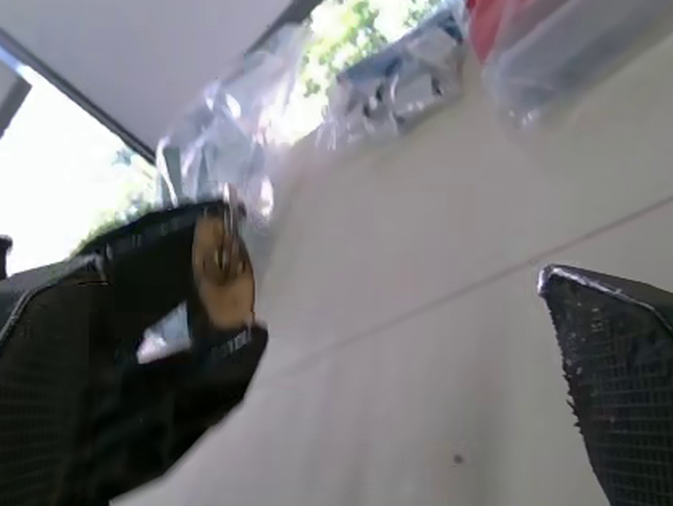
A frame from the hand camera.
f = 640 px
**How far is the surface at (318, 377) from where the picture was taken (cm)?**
37cm

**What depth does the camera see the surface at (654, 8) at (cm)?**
31cm

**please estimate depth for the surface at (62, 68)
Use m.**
0.78m

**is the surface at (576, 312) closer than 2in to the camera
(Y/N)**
N

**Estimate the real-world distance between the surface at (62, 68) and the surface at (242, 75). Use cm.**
33cm

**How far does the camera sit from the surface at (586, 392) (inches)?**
4in

